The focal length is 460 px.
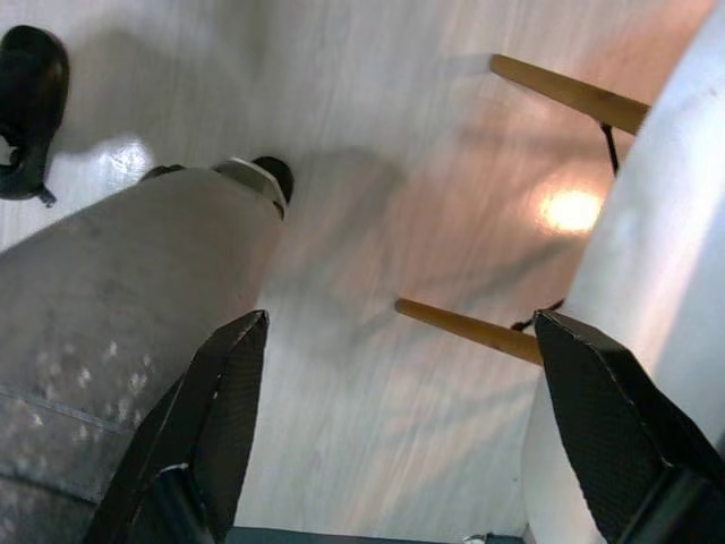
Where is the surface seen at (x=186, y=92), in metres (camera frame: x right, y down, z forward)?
(-0.215, -0.209, 0.552)

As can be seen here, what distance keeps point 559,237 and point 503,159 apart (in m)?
0.156

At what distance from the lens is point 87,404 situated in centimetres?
8.8

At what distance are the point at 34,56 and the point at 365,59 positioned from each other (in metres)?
0.374

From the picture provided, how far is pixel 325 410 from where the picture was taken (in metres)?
0.723

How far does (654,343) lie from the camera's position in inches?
10.36

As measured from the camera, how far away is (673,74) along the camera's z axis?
23.9cm

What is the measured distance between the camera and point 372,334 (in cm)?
69.6

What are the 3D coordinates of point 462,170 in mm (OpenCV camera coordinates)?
(137, -132, 638)

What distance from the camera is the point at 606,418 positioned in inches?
3.20

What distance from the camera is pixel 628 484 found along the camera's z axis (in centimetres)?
7.5

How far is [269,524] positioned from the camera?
77.2 centimetres

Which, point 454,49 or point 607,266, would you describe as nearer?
point 607,266

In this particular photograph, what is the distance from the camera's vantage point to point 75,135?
54.8cm

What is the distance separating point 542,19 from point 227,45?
15.83 inches

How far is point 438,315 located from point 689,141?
1.284 ft

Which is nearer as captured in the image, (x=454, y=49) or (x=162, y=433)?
(x=162, y=433)

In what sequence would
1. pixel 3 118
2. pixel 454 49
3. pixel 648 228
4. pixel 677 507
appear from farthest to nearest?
1. pixel 454 49
2. pixel 3 118
3. pixel 648 228
4. pixel 677 507

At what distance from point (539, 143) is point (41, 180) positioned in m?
0.650

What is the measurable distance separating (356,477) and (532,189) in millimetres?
543

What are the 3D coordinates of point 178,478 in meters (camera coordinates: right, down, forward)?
(-0.027, 0.031, 0.065)

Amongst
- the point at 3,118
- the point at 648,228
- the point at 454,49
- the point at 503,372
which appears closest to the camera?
the point at 648,228
